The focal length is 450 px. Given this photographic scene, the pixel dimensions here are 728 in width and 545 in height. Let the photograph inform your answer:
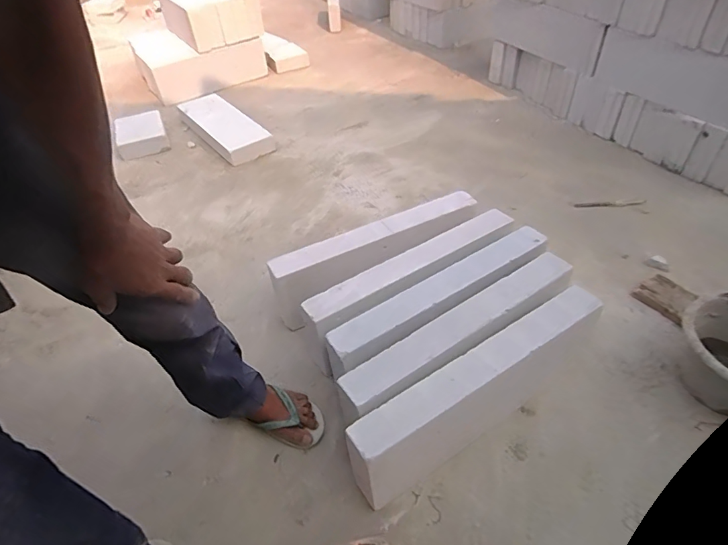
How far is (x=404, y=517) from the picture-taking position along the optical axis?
844 millimetres

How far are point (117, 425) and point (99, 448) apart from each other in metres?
0.06

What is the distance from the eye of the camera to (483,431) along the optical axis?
949 millimetres

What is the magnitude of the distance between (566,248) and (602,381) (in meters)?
0.45

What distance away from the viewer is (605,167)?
158.6 cm

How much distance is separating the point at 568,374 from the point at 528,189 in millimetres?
742

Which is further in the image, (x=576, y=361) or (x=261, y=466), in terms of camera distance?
(x=576, y=361)

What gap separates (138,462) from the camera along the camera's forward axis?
0.96m

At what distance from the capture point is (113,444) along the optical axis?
982 mm

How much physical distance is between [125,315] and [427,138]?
146.1cm

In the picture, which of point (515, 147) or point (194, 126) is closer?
point (515, 147)

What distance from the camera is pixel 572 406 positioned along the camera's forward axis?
38.56 inches

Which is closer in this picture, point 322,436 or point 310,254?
point 322,436

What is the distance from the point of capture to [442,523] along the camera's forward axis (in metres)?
0.84

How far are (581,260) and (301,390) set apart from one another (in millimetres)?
853

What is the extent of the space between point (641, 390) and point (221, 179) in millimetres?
1501

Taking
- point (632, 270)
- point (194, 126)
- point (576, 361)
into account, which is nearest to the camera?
point (576, 361)

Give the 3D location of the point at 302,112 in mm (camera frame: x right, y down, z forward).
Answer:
(-274, -717, 2018)

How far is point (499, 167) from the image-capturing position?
5.444 feet

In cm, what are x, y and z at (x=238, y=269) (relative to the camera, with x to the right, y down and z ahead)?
(-35.8, -0.9, 128.7)

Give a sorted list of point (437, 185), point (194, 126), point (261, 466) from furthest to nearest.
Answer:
point (194, 126)
point (437, 185)
point (261, 466)

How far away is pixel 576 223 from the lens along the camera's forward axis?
1.40m

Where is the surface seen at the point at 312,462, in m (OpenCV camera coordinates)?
(-0.106, 0.388, 0.919)
